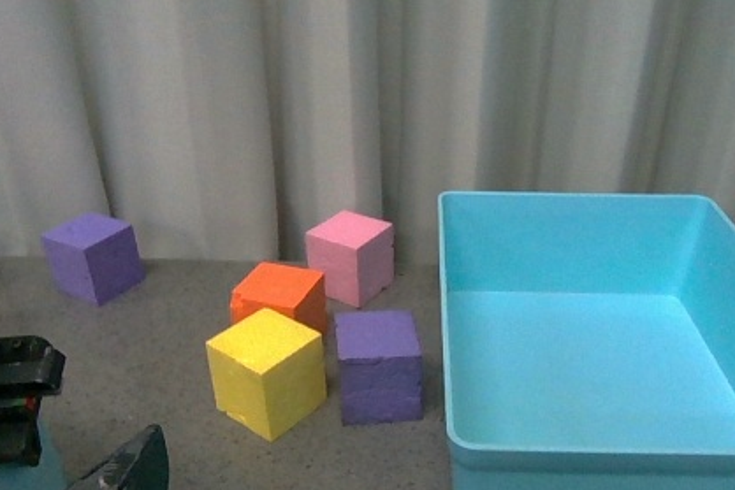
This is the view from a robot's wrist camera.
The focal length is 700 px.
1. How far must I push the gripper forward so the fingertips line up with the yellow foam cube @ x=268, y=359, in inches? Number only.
12.2
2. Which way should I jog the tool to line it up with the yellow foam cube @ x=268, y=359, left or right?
left
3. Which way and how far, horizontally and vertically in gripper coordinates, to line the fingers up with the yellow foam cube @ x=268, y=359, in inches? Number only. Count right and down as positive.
(-3.5, 8.3)
